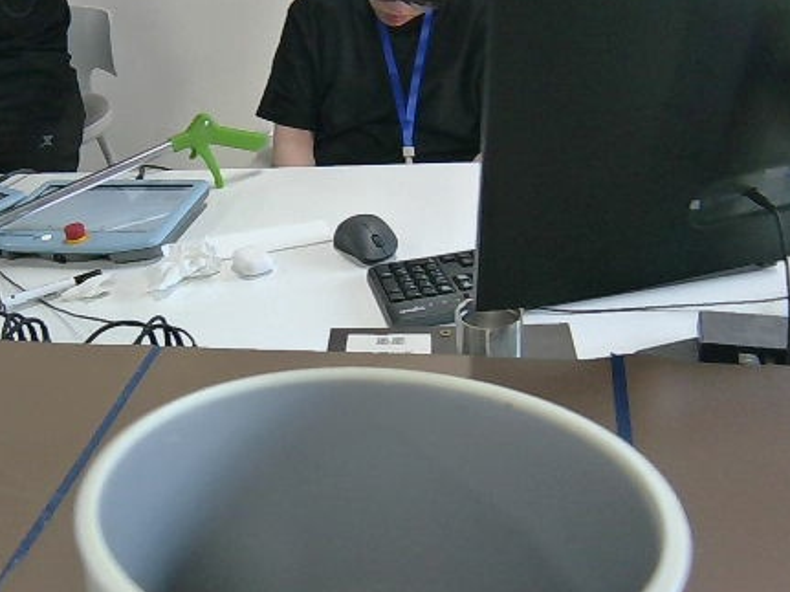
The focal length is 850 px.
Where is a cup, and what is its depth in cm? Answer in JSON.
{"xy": [354, 567], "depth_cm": 14.0}
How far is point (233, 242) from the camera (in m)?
1.20
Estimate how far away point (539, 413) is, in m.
0.12
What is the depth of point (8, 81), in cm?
170.5
